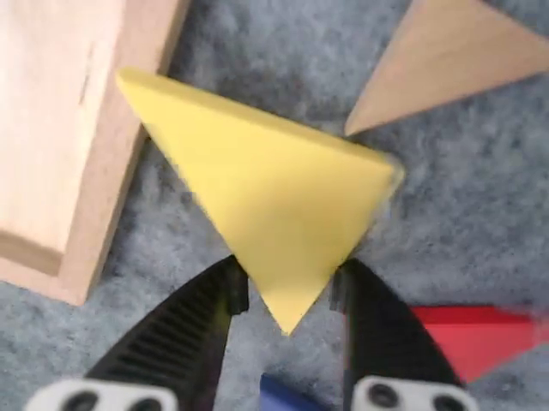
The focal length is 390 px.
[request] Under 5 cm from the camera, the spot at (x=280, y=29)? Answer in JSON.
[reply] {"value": false}
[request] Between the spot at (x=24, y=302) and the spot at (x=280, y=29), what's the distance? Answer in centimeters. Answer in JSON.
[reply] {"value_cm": 13.0}
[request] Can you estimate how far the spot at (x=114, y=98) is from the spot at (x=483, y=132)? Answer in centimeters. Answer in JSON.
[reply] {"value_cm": 8.9}
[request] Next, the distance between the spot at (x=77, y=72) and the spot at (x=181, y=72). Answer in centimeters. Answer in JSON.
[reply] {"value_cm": 2.5}
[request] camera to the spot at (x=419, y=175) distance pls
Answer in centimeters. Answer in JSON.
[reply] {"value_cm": 10.4}
